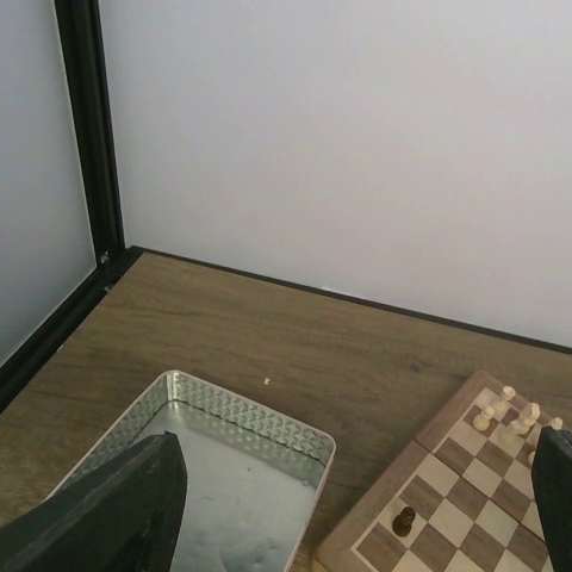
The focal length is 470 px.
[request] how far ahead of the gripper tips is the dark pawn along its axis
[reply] roughly 0.185 metres
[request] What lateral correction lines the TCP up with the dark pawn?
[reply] 0.036 metres to the right
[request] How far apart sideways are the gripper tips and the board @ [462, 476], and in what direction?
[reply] 0.097 metres to the right
